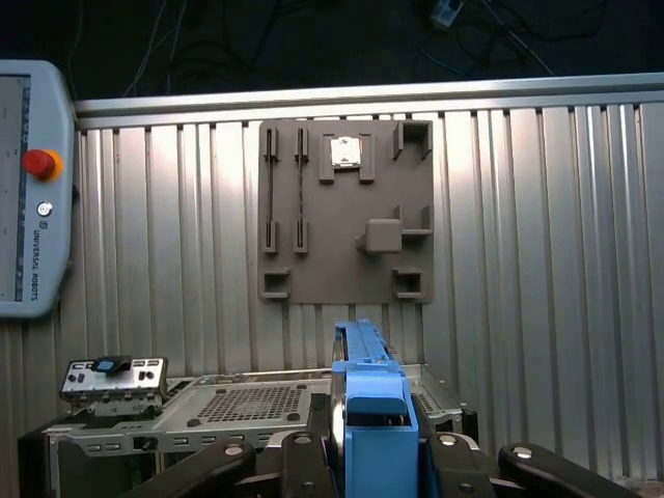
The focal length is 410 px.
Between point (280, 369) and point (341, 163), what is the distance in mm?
253

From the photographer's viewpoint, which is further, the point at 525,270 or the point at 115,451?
the point at 525,270

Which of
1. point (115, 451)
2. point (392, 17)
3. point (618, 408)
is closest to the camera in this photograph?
point (115, 451)

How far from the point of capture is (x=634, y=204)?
1.604 feet

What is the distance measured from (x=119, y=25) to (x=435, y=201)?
1389 millimetres

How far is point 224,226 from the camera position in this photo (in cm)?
49.5

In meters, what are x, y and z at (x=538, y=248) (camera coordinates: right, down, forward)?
(0.248, -0.007, 0.489)

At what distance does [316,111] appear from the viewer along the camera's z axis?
496mm

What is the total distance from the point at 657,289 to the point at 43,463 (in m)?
0.648

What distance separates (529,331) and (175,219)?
44.5cm

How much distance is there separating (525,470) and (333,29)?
4.791 ft

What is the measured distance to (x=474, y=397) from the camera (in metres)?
0.484

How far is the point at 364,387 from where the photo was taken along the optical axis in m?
0.113

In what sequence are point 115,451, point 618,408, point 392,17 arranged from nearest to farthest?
point 115,451, point 618,408, point 392,17

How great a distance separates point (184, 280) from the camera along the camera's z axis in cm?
49.4

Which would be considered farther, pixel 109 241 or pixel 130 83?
pixel 130 83

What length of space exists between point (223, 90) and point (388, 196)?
1.057 metres

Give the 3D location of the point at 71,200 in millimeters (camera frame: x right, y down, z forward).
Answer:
(-302, -62, 471)

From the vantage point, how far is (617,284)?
486 mm

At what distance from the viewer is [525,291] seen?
19.19 inches

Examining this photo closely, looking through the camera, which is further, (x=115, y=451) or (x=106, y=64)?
(x=106, y=64)

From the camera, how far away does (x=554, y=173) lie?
49.2 centimetres

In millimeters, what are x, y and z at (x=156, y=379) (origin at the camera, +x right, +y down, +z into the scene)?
(-155, 110, 359)
